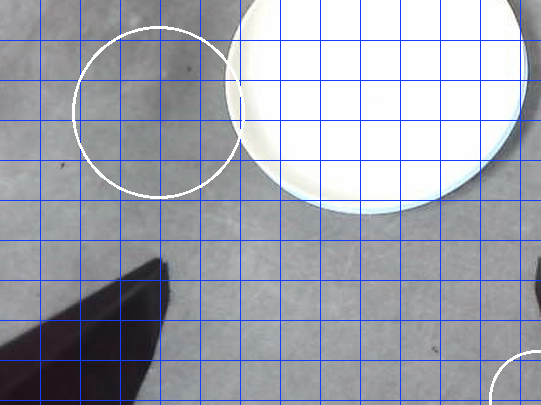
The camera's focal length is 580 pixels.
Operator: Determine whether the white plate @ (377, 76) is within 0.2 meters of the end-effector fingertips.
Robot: no
